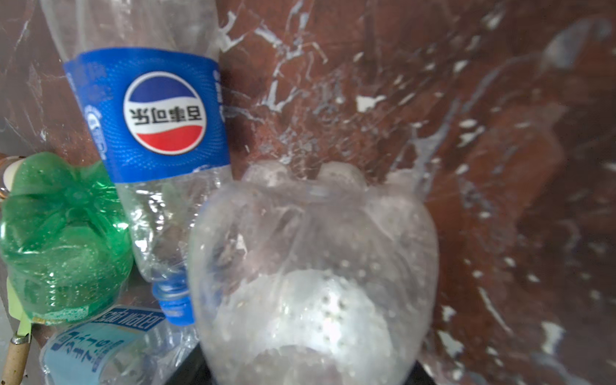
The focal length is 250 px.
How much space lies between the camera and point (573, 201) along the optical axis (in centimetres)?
7.2

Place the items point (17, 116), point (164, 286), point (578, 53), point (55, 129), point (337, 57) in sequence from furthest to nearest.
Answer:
1. point (17, 116)
2. point (55, 129)
3. point (164, 286)
4. point (337, 57)
5. point (578, 53)

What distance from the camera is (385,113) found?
0.289 ft

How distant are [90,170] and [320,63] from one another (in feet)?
0.420

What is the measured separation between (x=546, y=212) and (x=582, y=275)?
0.019 m

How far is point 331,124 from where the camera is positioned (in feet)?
0.318

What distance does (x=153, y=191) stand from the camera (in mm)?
90

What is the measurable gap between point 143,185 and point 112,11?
53 millimetres

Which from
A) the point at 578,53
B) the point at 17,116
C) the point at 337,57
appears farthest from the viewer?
the point at 17,116

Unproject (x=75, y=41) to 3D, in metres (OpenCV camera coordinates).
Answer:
(-0.079, -0.048, 0.081)

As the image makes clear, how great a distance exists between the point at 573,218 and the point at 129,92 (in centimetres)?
13.9

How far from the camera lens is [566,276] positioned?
0.247 ft

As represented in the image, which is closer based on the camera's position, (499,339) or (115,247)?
(499,339)

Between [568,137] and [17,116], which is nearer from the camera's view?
[568,137]

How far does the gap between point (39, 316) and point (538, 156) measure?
0.811 ft

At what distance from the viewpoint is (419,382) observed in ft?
0.216

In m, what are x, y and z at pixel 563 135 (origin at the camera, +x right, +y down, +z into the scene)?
(0.069, -0.014, 0.070)

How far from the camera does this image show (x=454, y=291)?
0.291 feet

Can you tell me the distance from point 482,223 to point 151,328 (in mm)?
167

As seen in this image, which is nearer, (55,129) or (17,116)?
(55,129)

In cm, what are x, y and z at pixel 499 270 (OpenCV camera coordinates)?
(6.1, 2.3, 8.2)

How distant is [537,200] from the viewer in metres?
0.075

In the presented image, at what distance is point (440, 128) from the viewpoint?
0.269 feet
